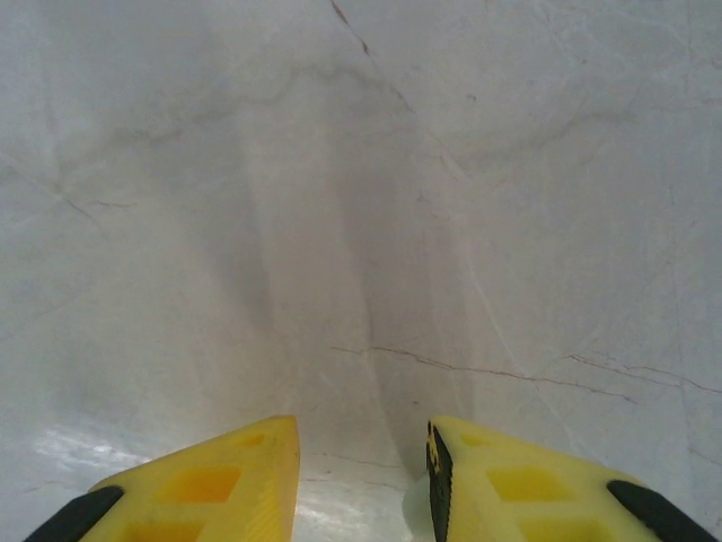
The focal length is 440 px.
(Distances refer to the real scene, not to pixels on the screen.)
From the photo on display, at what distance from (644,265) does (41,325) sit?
0.444ft

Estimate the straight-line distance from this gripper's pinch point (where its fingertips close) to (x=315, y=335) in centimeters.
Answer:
2.4

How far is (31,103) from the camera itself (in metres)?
0.089

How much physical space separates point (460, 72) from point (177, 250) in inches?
2.80

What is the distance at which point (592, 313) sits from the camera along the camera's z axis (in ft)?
0.335

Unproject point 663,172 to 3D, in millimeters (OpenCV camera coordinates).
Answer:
(70, -23, 99)

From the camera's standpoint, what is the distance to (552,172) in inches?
3.84

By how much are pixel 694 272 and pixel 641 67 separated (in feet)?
0.159

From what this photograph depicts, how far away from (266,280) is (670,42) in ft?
0.336

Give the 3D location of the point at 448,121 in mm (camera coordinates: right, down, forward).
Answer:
(20, -32, 95)

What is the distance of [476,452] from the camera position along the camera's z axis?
72mm

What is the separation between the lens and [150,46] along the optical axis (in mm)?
89

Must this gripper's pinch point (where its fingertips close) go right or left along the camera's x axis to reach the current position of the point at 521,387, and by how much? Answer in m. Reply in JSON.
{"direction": "right", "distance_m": 0.037}

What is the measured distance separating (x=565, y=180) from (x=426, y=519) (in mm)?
86

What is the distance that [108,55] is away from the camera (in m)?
0.089

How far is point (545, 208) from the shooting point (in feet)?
0.323

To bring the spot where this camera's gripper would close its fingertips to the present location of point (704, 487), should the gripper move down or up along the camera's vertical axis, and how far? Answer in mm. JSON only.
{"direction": "down", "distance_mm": 18}

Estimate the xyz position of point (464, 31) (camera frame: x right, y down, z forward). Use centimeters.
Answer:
(2.3, -5.1, 9.3)

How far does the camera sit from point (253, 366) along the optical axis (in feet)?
0.323

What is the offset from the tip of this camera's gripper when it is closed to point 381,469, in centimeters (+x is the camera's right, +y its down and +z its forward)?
(0.5, 1.1, 1.1)

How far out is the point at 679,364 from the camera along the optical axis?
0.105 m

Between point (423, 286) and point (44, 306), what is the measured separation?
8.2 cm
